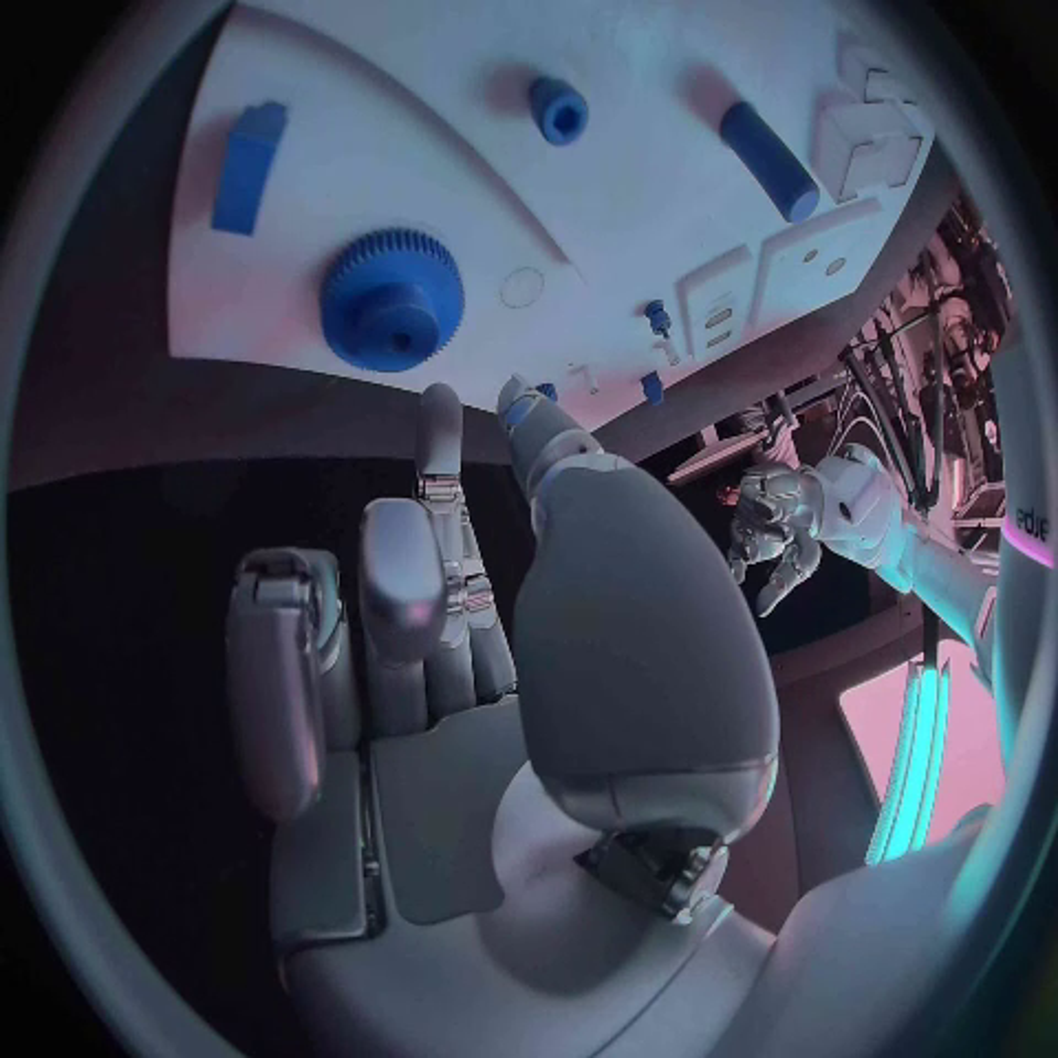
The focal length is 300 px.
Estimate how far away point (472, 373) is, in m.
0.176
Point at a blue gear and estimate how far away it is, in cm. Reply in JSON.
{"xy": [391, 298], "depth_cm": 8.8}
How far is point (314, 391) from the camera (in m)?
0.135
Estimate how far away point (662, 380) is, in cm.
27.7
